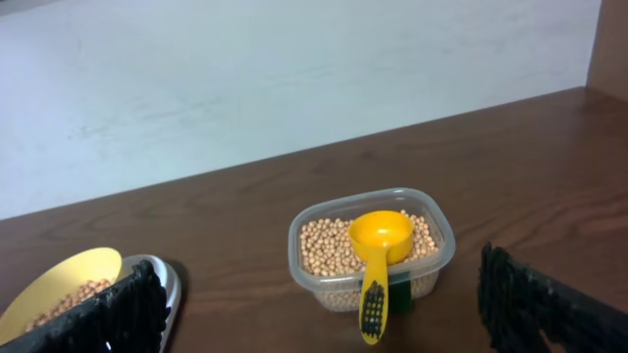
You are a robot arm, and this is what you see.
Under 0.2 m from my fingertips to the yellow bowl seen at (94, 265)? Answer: No
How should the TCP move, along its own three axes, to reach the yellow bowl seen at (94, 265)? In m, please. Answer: 0.258 to the left; 0.182 down; 0.223 forward
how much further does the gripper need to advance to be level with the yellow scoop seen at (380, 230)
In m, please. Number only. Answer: 0.217
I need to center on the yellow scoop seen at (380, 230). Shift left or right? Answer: right
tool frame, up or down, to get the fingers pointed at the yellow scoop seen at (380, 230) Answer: down
